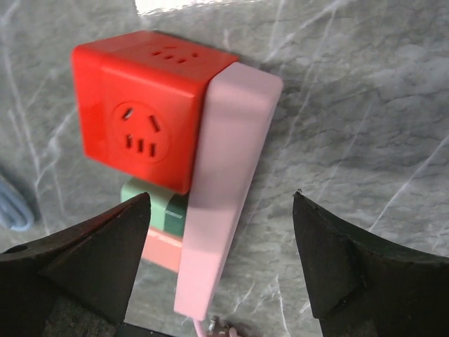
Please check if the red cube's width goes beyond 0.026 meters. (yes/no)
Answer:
yes
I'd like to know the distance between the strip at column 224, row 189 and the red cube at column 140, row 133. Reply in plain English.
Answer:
Close to 0.049 meters.
